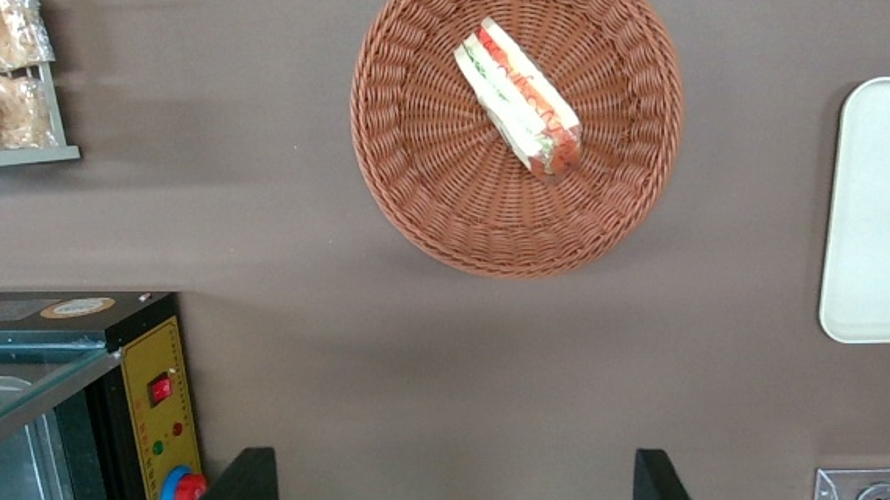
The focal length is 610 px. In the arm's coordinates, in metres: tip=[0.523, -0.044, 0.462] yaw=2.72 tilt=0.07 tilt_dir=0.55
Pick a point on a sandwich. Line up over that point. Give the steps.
Sandwich: at (516, 96)
Where the gripper would land: (508, 214)
Gap right in the picture ~ 0.010 m
Gap up in the picture ~ 0.110 m
Picture right, in the arm's axes = (cos(yaw), sin(yaw)) = (cos(2.72), sin(2.72)) = (-0.912, 0.409)
Picture up, in the arm's axes = (-sin(yaw), cos(yaw)) = (-0.409, -0.912)
Move = gap right * picture right + gap up * picture up = 0.010 * (-0.912, 0.409) + 0.110 * (-0.409, -0.912) = (-0.054, -0.096) m
New position = tip + move = (0.523, -0.044) + (-0.054, -0.096) = (0.469, -0.140) m
Distance to move = sqrt((-0.054)**2 + (-0.096)**2) = 0.110 m
Lined up before the move (within 0.02 m)? 0.110 >= 0.02, so no
